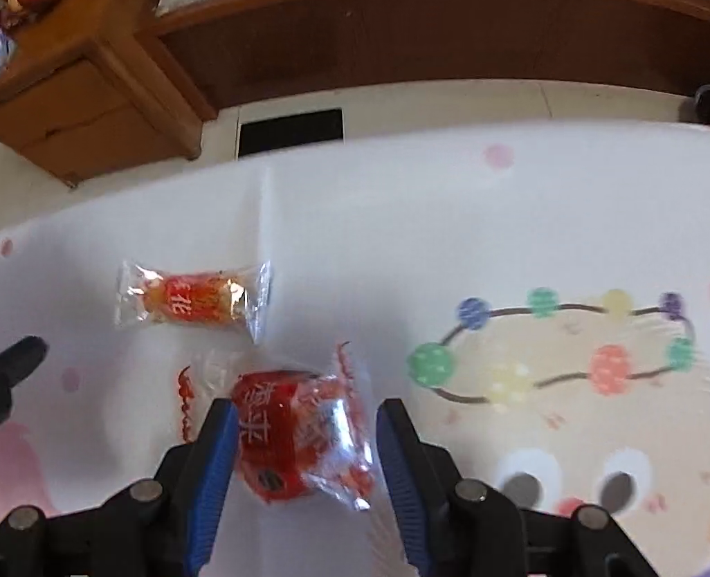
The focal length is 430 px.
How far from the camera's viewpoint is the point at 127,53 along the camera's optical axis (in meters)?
0.664

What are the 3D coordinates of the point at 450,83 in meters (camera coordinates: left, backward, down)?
(-0.247, -0.949, -0.507)

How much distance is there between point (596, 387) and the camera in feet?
0.478

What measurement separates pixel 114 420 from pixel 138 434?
1.6 centimetres

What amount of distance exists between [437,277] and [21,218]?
1.454m

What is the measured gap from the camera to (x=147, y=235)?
7.41 inches

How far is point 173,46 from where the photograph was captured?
0.753m

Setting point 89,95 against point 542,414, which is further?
point 89,95

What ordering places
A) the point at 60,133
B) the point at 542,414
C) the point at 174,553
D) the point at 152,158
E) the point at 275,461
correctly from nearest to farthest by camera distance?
the point at 174,553 → the point at 275,461 → the point at 542,414 → the point at 60,133 → the point at 152,158

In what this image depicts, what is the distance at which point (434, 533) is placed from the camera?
0.232ft

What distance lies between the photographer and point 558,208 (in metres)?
0.164

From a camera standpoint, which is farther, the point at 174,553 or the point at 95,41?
the point at 95,41

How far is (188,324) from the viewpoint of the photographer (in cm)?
17.3

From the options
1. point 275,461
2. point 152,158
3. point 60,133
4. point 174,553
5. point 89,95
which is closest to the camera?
point 174,553

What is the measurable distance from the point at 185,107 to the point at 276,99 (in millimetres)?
234

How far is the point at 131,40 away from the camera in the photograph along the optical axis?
668 millimetres

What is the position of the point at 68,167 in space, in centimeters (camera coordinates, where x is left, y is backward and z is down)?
(77.9, -93.8, -34.6)

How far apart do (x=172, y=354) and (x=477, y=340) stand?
0.419ft

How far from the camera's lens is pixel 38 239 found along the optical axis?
202mm

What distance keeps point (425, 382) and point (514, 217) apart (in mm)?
76

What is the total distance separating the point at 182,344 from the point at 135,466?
63 millimetres

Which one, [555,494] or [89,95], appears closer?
[555,494]

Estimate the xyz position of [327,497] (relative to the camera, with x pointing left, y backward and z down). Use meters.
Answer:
(0.009, -0.150, 0.081)
